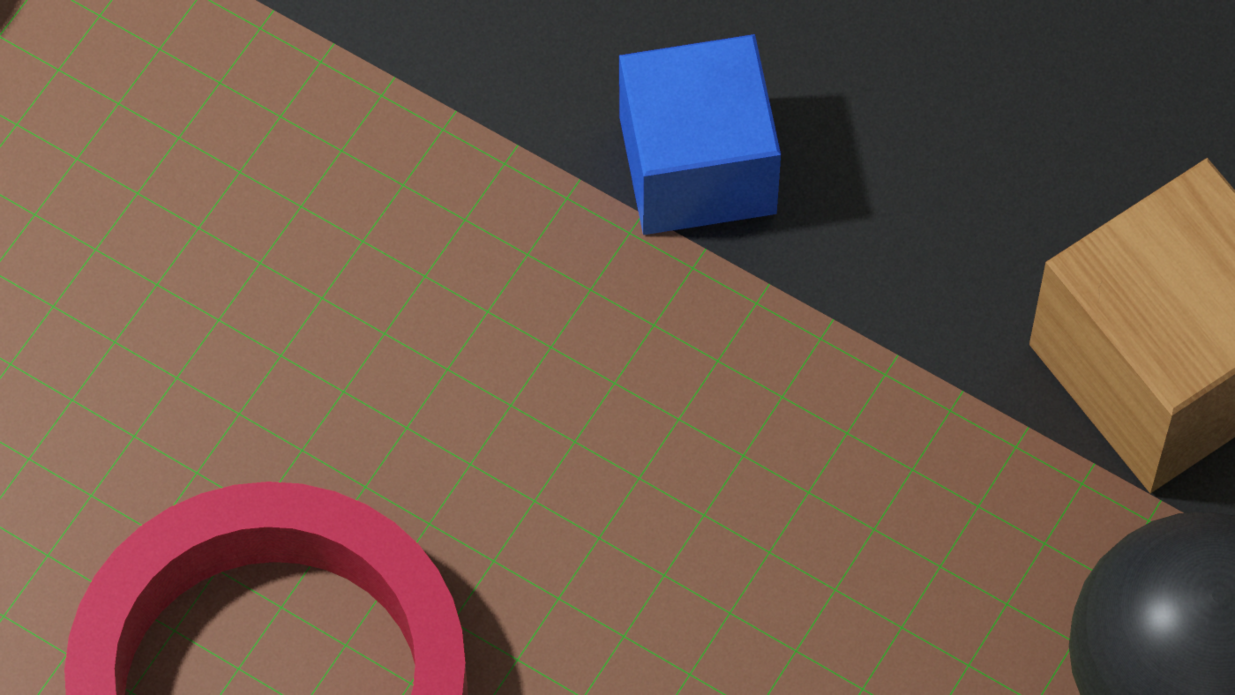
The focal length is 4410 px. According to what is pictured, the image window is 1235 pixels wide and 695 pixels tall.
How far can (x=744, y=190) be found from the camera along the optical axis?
1.177 m

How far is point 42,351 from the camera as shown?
46.34 inches

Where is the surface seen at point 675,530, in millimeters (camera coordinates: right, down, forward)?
(15, 48, 1155)

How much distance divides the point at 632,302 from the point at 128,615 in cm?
16.4

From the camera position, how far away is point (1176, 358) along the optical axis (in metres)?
1.118

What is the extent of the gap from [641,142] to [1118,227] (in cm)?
12.8

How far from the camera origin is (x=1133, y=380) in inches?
44.21

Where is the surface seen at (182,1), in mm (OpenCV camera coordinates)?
(-121, -96, 1222)

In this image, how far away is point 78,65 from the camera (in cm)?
121.4

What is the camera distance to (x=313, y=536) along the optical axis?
1.131 m

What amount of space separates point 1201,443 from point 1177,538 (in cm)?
6.6

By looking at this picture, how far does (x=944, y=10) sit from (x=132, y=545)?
0.275 metres

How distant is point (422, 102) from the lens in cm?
120.9

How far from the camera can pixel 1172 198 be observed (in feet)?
3.730

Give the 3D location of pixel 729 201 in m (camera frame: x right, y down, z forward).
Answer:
(0.030, -0.039, 1.181)

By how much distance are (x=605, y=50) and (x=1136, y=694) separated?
0.252 metres

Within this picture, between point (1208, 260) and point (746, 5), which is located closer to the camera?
point (1208, 260)

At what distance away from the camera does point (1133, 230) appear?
1133 millimetres

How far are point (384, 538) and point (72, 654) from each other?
0.084 m
